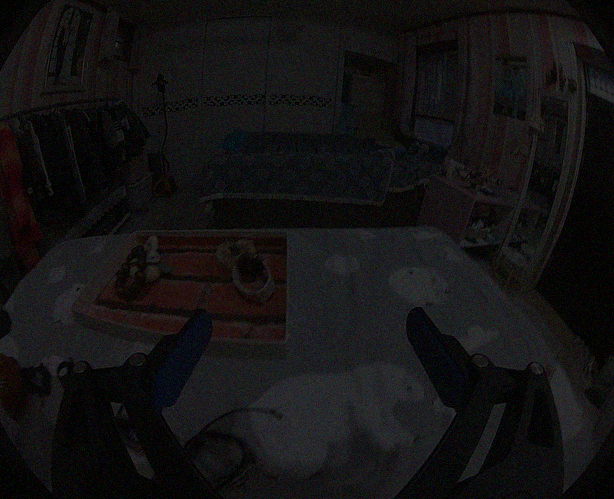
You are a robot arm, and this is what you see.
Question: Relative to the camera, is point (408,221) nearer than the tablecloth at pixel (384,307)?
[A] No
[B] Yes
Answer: [A] No

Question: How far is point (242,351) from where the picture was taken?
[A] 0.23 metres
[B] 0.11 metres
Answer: [A] 0.23 metres

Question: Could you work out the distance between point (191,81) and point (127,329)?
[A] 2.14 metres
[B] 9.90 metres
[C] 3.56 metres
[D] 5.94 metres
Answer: [C] 3.56 metres

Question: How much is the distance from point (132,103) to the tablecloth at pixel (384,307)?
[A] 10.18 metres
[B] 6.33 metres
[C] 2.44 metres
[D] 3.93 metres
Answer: [D] 3.93 metres

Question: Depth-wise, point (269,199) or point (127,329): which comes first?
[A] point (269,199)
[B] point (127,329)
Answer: [B] point (127,329)

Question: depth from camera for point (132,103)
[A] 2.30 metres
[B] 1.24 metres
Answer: [A] 2.30 metres

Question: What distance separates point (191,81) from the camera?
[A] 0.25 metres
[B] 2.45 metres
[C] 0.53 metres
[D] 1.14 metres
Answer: [B] 2.45 metres

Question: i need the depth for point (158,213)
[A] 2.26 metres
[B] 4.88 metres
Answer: [A] 2.26 metres

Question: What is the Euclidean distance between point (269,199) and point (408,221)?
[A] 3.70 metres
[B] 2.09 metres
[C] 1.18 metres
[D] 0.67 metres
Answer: [C] 1.18 metres

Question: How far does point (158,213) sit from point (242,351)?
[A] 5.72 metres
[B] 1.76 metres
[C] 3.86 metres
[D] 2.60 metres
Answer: [D] 2.60 metres

